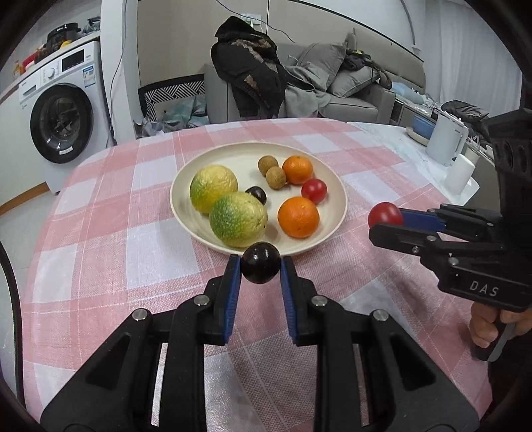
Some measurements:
1. what is distance between the cream oval plate at (241,158) and the dark round fruit at (261,258)
A rough figure will do.
They're about 205 mm apart.
2. I'd like to know the width of the dark round fruit at (261,258). A rough figure will do.
My estimate is 25 mm.
3. What's the distance to the small red tomato at (315,189) from the camera position? A rough figure will do.
Around 219 mm.
